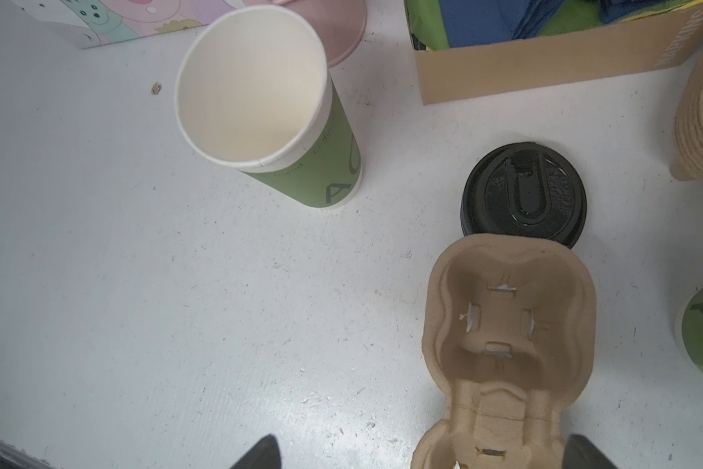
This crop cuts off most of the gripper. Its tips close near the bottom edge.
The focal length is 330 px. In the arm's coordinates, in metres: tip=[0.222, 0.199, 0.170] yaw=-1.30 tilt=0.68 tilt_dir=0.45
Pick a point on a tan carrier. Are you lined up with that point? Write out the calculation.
Tan carrier: pixel (506, 327)
Spot straight below the gripper: (431, 381)
Gap right in the image ~ 0.054 m
Gap up in the image ~ 0.037 m
Image right, in the arm's axes = (cos(yaw), sin(yaw)) = (cos(-1.30), sin(-1.30)) = (0.267, -0.964)
Image up, in the arm's axes = (-sin(yaw), cos(yaw)) = (0.964, 0.267)
Move = gap right * image right + gap up * image up = 0.054 * (0.267, -0.964) + 0.037 * (0.964, 0.267) = (0.050, -0.042) m
Target = tip + move = (0.222, 0.199) + (0.050, -0.042) = (0.272, 0.157) m
Length of the move = sqrt(0.050**2 + (-0.042)**2) = 0.065 m
Lined up (within 0.02 m)? 0.065 >= 0.02, so no
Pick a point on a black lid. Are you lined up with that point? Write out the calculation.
Black lid: pixel (524, 195)
Spot straight below the gripper: (431, 381)
Gap right in the image ~ 0.066 m
Gap up in the image ~ 0.120 m
Image right, in the arm's axes = (cos(yaw), sin(yaw)) = (cos(-1.30), sin(-1.30)) = (0.267, -0.964)
Image up, in the arm's axes = (-sin(yaw), cos(yaw)) = (0.964, 0.267)
Move = gap right * image right + gap up * image up = 0.066 * (0.267, -0.964) + 0.120 * (0.964, 0.267) = (0.133, -0.032) m
Target = tip + move = (0.222, 0.199) + (0.133, -0.032) = (0.355, 0.167) m
Length of the move = sqrt(0.133**2 + (-0.032)**2) = 0.137 m
Lined up (within 0.02 m)? 0.137 >= 0.02, so no
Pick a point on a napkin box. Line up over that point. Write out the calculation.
Napkin box: pixel (558, 68)
Spot straight below the gripper: (431, 381)
Gap right in the image ~ 0.098 m
Gap up in the image ~ 0.215 m
Image right, in the arm's axes = (cos(yaw), sin(yaw)) = (cos(-1.30), sin(-1.30)) = (0.267, -0.964)
Image up, in the arm's axes = (-sin(yaw), cos(yaw)) = (0.964, 0.267)
Move = gap right * image right + gap up * image up = 0.098 * (0.267, -0.964) + 0.215 * (0.964, 0.267) = (0.233, -0.037) m
Target = tip + move = (0.222, 0.199) + (0.233, -0.037) = (0.455, 0.162) m
Length of the move = sqrt(0.233**2 + (-0.037)**2) = 0.236 m
Lined up to begin with (within 0.02 m)? 0.236 >= 0.02, so no
